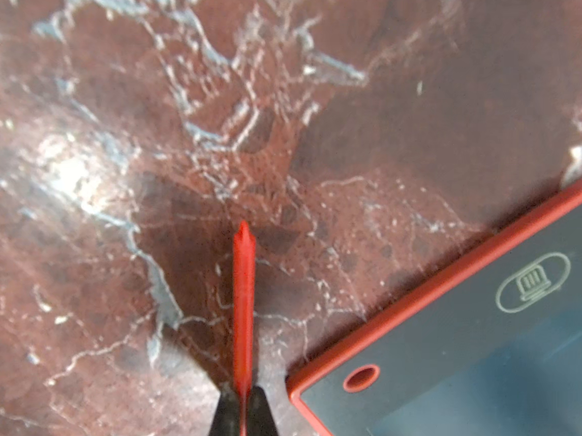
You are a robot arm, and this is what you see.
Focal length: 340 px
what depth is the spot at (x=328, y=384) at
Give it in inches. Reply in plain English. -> Its depth is about 4.0 in.
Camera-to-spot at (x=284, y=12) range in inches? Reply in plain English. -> About 2.6 in.
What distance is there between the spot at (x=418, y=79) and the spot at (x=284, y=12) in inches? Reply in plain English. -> Straight line: 1.3 in.
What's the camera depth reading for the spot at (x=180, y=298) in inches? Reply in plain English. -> I'd estimate 3.3 in.
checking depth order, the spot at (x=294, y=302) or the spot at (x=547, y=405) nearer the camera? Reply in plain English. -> The spot at (x=294, y=302) sits closer.
